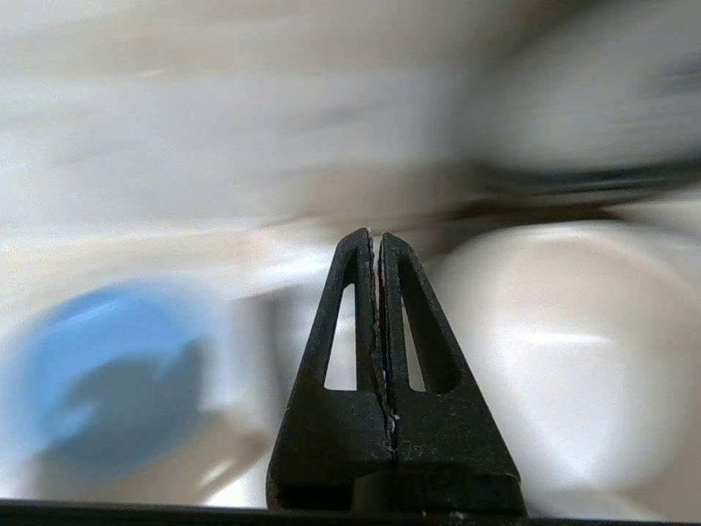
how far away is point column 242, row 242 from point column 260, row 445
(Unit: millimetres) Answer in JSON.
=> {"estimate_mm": 217}
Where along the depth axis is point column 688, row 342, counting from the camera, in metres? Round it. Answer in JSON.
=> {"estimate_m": 0.39}
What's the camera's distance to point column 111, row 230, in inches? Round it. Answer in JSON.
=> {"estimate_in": 18}
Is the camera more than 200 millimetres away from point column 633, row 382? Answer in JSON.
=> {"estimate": true}
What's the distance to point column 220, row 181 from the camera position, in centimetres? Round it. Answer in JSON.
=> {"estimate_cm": 45}
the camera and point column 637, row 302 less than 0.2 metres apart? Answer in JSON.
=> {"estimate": false}
